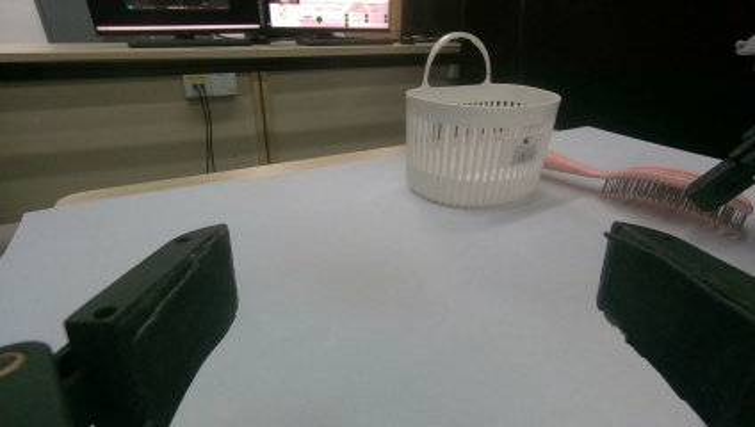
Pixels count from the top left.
The breadth of the white basket is about 13.6 cm.
Along the camera's viewing axis, the brush is 36.3 cm out.
The distance from the brush located at (654, 185) to the white basket located at (478, 127) is 18.3 cm.
